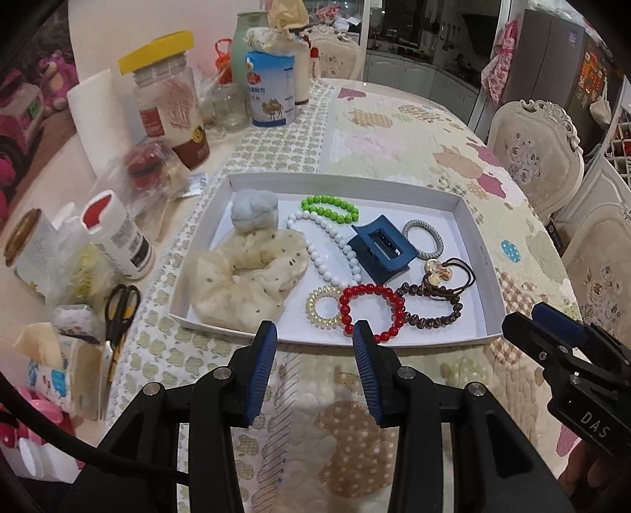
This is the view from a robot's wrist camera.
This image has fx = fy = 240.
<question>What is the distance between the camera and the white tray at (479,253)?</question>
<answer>10.1 in</answer>
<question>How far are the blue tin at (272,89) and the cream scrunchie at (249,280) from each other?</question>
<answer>15.7 in</answer>
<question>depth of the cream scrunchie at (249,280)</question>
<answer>8.3 in</answer>
